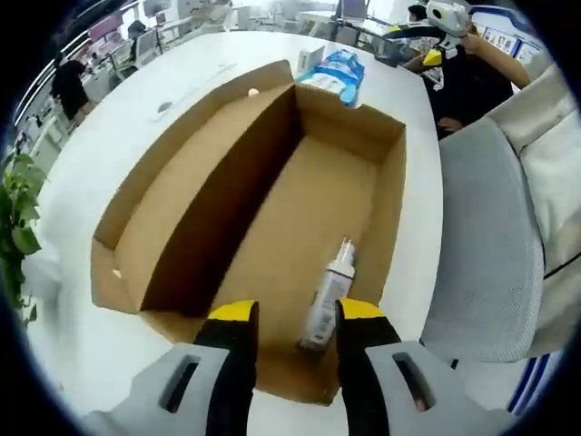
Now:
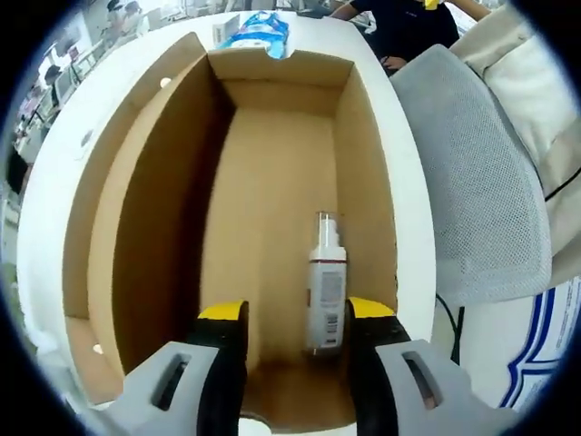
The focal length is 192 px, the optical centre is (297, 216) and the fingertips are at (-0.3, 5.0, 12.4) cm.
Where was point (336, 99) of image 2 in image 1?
[386, 151]
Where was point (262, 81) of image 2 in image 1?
[331, 119]
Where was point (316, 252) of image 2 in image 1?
[332, 264]
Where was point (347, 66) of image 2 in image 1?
[399, 128]
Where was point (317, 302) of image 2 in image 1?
[320, 302]
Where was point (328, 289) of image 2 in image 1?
[332, 294]
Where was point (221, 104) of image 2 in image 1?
[293, 124]
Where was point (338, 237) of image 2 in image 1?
[352, 259]
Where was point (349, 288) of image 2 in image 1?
[348, 297]
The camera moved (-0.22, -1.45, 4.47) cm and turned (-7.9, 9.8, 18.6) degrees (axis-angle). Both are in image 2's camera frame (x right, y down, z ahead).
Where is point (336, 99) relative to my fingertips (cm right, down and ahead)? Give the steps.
Same point in image 1: (386, 151)
Lens distortion: too large to triangulate
Depth ≈ 19.5 cm
Right of the camera ≈ 4.6 cm
Down from the camera ≈ -13.9 cm
Offset = (right, down, depth) - fingertips = (4.6, -13.9, 19.5) - (-0.3, 5.0, 12.4) = (4.9, -18.9, 7.1) cm
Would the fingertips close on that exact spot? no
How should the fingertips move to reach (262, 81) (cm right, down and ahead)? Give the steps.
Same point in image 1: (331, 119)
Lens distortion: too large to triangulate
Depth ≈ 17.0 cm
Right of the camera ≈ -3.8 cm
Down from the camera ≈ -14.8 cm
Offset = (right, down, depth) - fingertips = (-3.8, -14.8, 17.0) - (-0.3, 5.0, 12.4) = (-3.5, -19.8, 4.6) cm
Would the fingertips close on that exact spot? no
